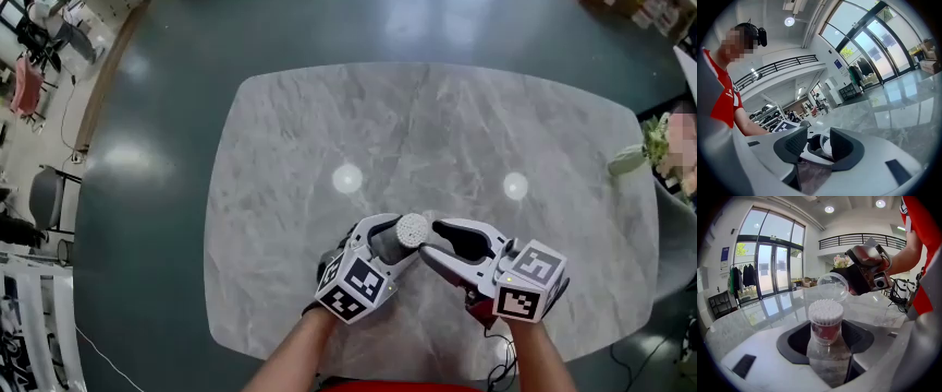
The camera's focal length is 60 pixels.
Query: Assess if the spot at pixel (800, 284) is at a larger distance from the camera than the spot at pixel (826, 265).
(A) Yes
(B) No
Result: B
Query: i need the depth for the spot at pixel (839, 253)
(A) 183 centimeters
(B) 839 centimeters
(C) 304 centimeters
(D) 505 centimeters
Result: C
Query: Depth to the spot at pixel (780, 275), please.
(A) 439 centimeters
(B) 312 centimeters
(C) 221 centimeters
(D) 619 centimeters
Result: C
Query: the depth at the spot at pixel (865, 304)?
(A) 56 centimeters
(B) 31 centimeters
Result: B
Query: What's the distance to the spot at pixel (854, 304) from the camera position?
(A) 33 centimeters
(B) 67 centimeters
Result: A
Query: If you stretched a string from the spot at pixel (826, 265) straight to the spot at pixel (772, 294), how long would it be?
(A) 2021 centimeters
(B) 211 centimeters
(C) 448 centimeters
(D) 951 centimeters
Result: C
